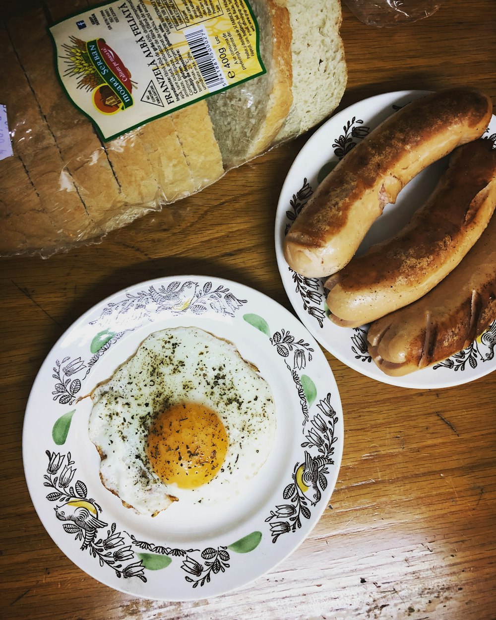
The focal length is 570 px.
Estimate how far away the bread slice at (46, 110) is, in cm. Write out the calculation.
Endpoints: (66, 0), (66, 231)
Actual size ~ 11.7 cm
Apparent size = 231 - 0 = 231 px
Depth = focal length * actual size / apparent size = 570 * 11.7 / 231 = 28.9 cm
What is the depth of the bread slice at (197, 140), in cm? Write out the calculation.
Endpoints: (186, 107), (210, 184)
Actual size ~ 4.4 cm
Apparent size = sqrt((210 - 186)**2 + (184 - 107)**2) = 81 px
Depth = focal length * actual size / apparent size = 570 * 4.4 / 81 = 31.0 cm
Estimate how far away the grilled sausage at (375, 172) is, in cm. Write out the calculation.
Endpoints: (291, 269), (479, 90)
Actual size ~ 15.1 cm
Apparent size = sqrt((479 - 291)**2 + (269 - 90)**2) = 260 px
Depth = focal length * actual size / apparent size = 570 * 15.1 / 260 = 33.1 cm
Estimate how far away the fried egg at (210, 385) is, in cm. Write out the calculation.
Endpoints: (164, 329), (164, 510)
Actual size ~ 11.5 cm
Apparent size = 510 - 329 = 181 px
Depth = focal length * actual size / apparent size = 570 * 11.5 / 181 = 36.2 cm
